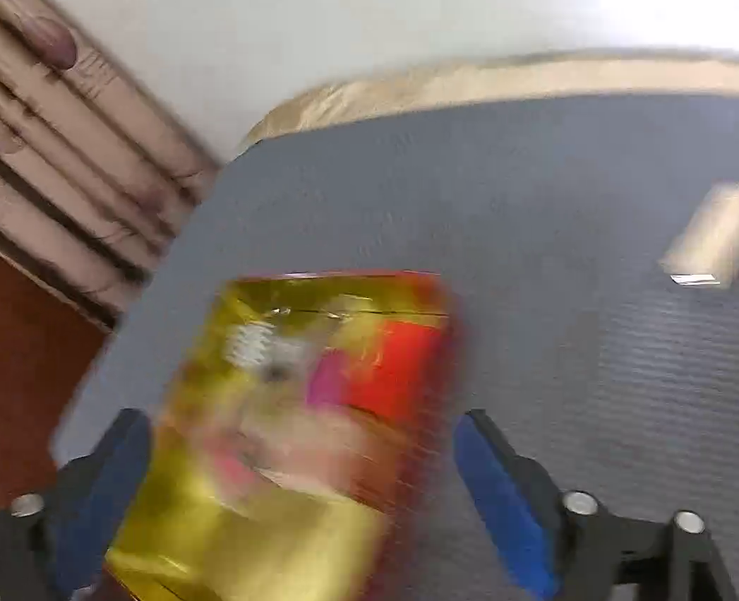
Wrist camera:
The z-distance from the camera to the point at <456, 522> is 19.8 centimetres.
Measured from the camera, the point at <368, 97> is 48.2 centimetres away.
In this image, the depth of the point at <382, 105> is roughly 45.8 centimetres.
